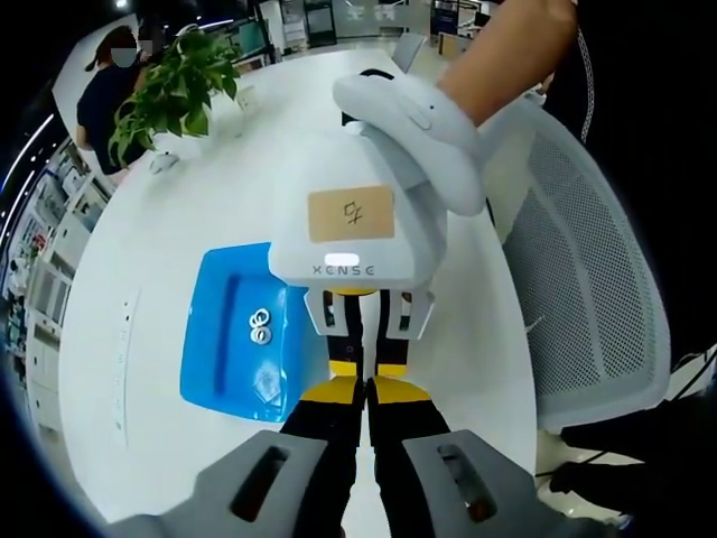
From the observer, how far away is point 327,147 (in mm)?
68

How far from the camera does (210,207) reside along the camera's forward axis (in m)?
0.34

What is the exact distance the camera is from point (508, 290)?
0.24 meters

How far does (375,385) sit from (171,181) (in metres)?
0.65

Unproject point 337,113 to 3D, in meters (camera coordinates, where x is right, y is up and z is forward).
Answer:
(-0.061, 0.367, 0.468)

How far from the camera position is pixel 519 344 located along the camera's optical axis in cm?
21.0

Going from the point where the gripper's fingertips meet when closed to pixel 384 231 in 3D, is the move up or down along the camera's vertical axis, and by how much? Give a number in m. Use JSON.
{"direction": "up", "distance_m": 0.070}

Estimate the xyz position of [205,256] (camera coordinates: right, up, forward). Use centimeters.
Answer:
(-17.9, 1.6, 22.5)

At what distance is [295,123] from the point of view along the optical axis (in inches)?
18.09

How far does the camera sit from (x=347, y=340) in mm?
161

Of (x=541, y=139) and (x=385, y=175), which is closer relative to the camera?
(x=385, y=175)

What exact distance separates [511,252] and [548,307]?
110 mm

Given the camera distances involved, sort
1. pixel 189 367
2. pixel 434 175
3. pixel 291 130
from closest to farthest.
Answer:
1. pixel 434 175
2. pixel 189 367
3. pixel 291 130

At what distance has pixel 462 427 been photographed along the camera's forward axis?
0.18 meters

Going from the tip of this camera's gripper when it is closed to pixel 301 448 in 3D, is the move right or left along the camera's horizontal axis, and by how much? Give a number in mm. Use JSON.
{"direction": "left", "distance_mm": 21}

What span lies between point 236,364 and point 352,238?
9.02 inches

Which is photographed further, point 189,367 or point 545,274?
point 545,274

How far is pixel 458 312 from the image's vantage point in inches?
9.25

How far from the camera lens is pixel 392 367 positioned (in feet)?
0.53

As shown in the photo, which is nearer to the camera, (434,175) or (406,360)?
(434,175)

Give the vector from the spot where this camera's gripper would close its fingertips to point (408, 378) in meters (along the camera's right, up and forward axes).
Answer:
(0.039, -0.045, 0.092)

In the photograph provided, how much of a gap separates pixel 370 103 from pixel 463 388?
0.24 meters

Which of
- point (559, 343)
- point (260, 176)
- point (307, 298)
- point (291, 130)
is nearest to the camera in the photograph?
point (307, 298)

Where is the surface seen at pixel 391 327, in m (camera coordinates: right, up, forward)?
(0.019, -0.038, 0.153)

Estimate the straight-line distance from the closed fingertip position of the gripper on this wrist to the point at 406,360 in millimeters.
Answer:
51

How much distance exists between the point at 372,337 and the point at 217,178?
42.0 centimetres

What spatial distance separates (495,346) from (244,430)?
280mm
